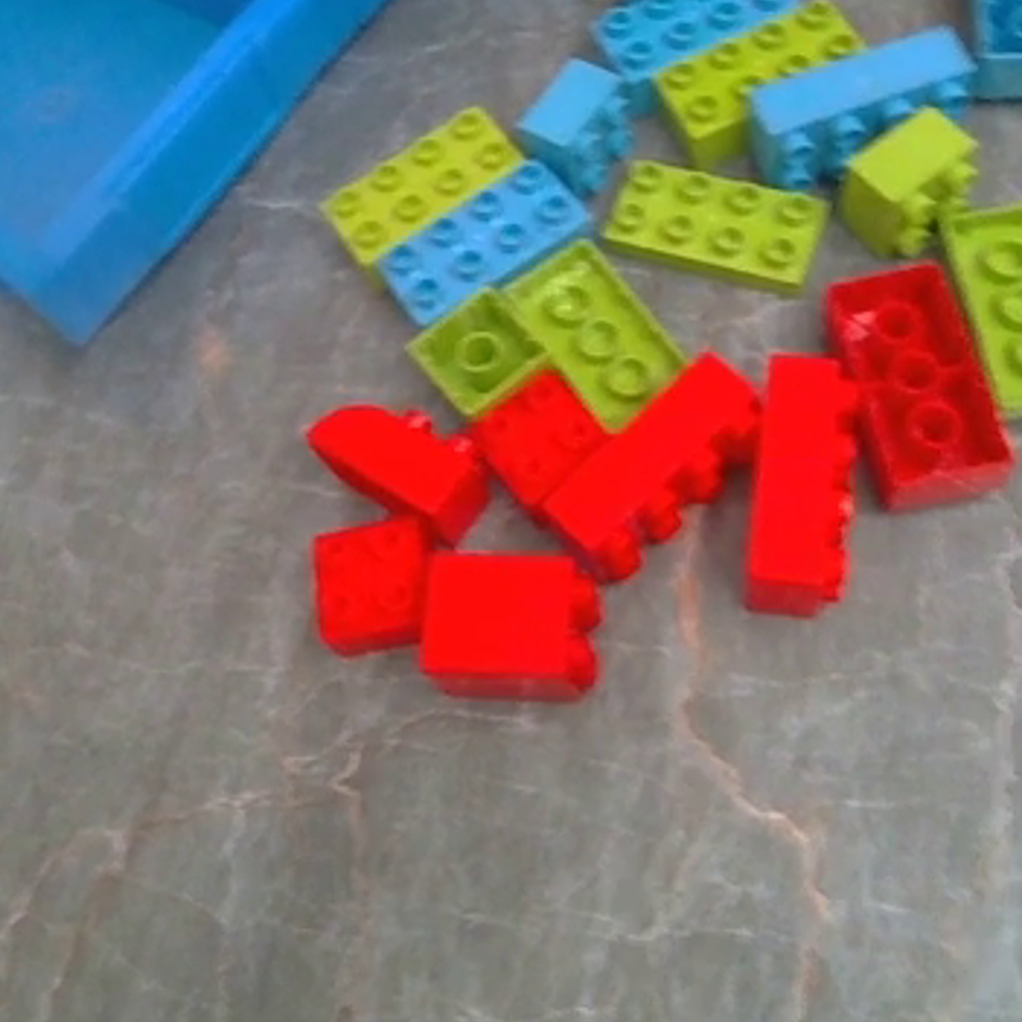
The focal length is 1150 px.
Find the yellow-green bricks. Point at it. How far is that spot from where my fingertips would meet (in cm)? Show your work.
Where the fingertips would meet: pixel (477, 814), depth ≈ 9.4 cm
Yellow-green bricks: pixel (711, 222), depth ≈ 35.9 cm
Forward = object depth - fingertip depth = 35.9 - 9.4 = 26.5 cm
Right of the fingertips ≈ 7.7 cm
Down from the fingertips ≈ -8.7 cm
Straight-line distance = √(forward² + right² + down²) = √(26.5² + 7.7² + (-8.7)²) = 28.9 cm
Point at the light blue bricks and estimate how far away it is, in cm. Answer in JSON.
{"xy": [802, 88], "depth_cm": 34.8}
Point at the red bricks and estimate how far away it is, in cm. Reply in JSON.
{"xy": [656, 476], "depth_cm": 30.2}
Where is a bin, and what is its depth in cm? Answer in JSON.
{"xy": [129, 246], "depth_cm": 36.9}
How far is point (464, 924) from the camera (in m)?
0.292
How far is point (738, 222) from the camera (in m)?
0.357
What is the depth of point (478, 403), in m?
0.343
